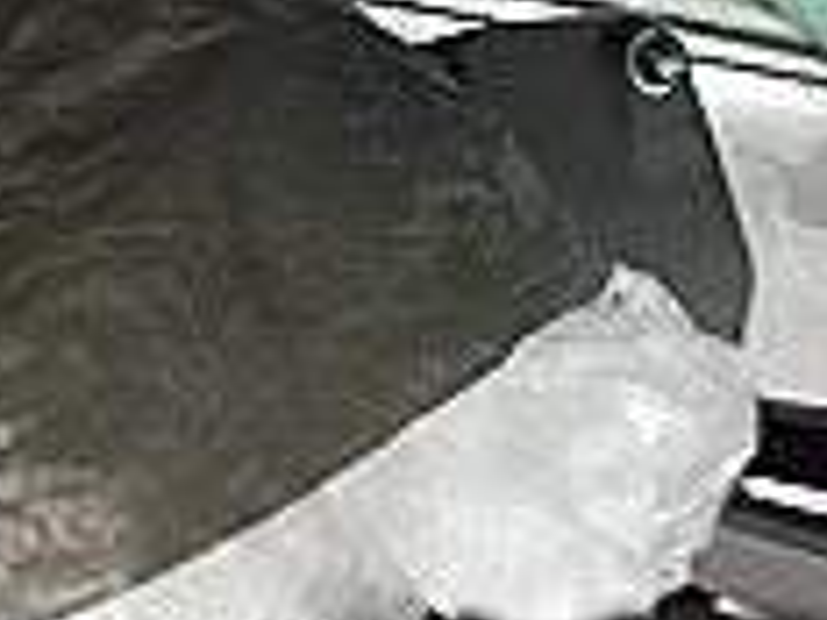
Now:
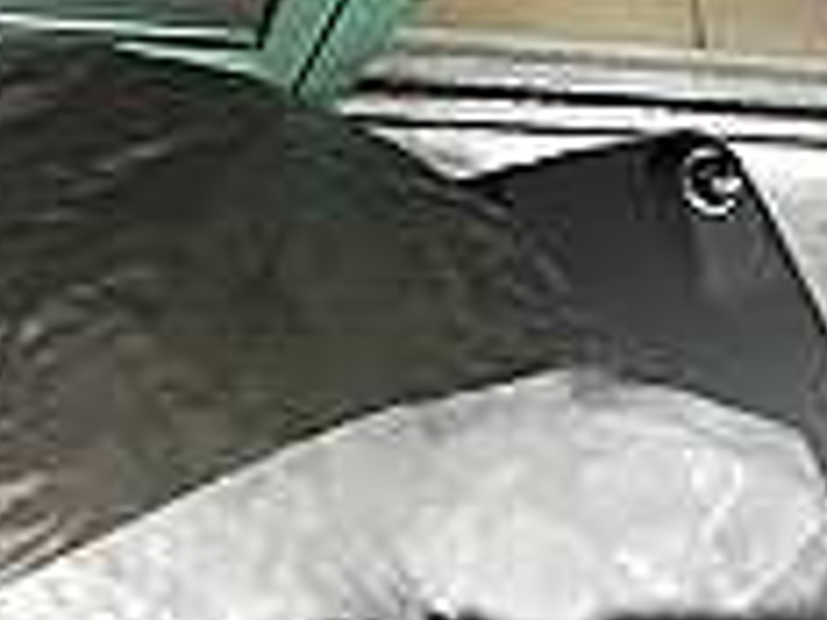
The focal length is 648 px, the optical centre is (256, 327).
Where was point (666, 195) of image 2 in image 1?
[600, 85]
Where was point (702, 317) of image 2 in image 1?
[624, 209]
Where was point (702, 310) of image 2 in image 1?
[625, 202]
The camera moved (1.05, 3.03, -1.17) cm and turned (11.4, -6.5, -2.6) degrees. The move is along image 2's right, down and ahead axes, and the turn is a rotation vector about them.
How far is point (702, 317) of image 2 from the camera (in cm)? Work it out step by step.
Match in image 1: (624, 209)
Lens distortion: small
With the camera's turn undone = (624, 209) rotated by (-11.4, 6.5, 2.6) degrees = (725, 355)
Shift in y = 355 - 317 = 38 px
Pixels from centre = 355 - 327 = 28 px
Depth = (focal length * move down - pixels from centre * move ahead) / shift = (648 * 3.03 - 28 * (-1.17)) / 38 = (1963.44 - (-32.76)) / 38 = 1996.2 / 38 = 52.5 cm
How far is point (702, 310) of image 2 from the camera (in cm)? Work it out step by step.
Match in image 1: (625, 202)
Lens distortion: small
With the camera's turn undone = (625, 202) rotated by (-11.4, 6.5, 2.6) degrees = (725, 348)
Shift in y = 348 - 310 = 38 px
Pixels from centre = 348 - 327 = 21 px
Depth = (focal length * move down - pixels from centre * move ahead) / shift = (648 * 3.03 - 21 * (-1.17)) / 38 = (1963.44 - (-24.57)) / 38 = 1988.01 / 38 = 52.3 cm
